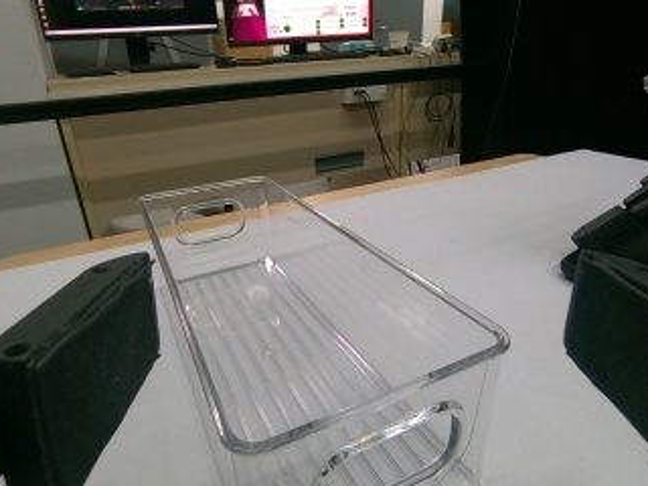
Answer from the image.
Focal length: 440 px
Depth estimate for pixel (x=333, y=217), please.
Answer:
Roughly 47.4 centimeters.
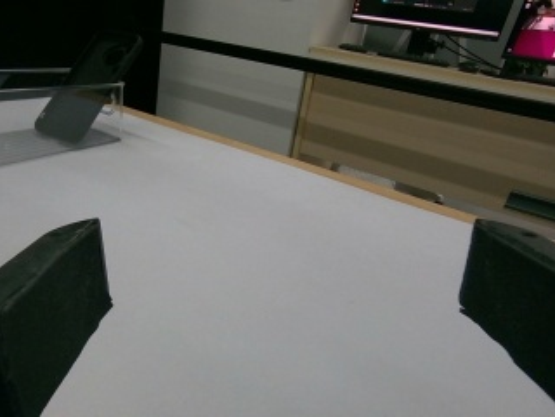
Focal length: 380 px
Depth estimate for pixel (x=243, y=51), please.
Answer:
Roughly 124.3 centimeters.
